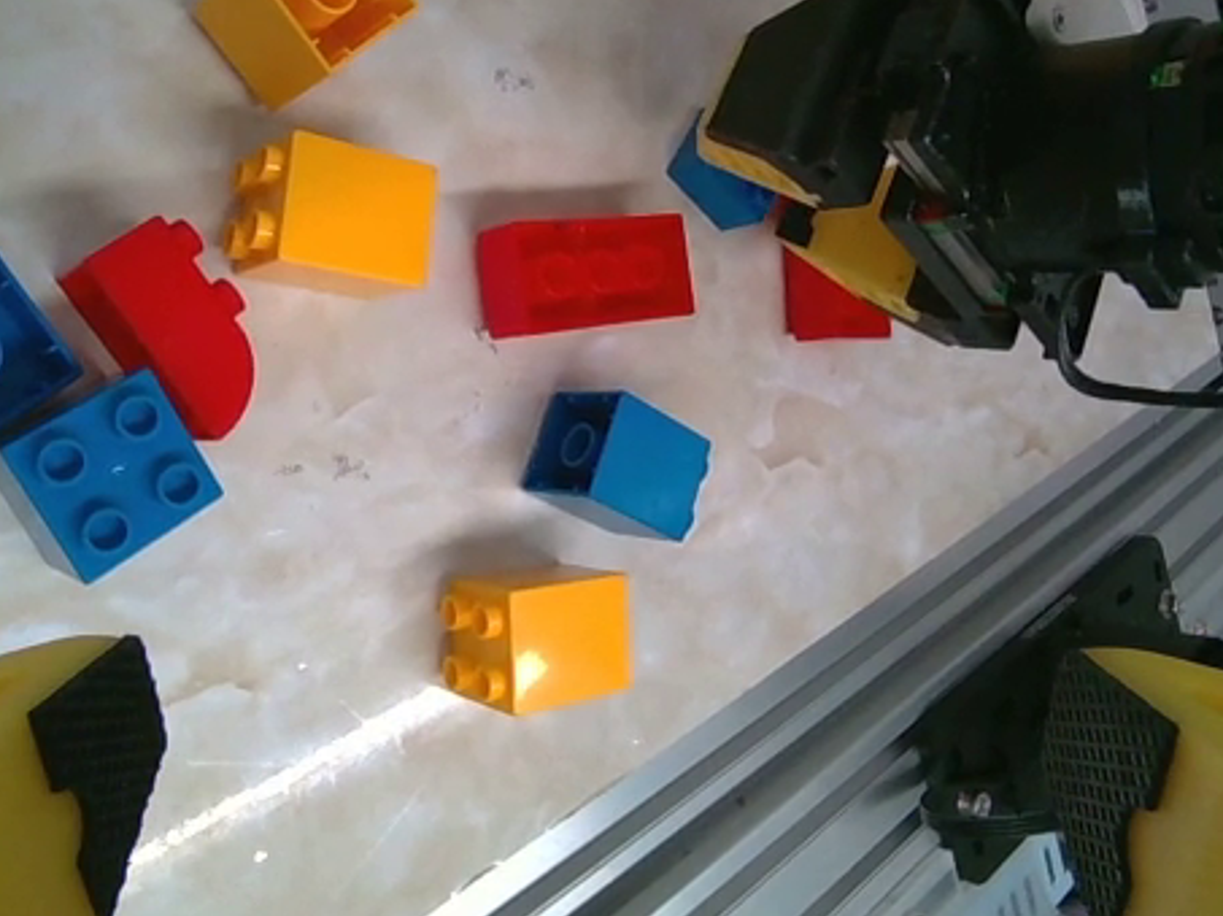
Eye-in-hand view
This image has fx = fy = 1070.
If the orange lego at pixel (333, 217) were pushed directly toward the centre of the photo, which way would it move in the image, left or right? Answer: Right
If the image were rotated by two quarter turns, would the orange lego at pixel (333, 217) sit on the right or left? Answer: Right
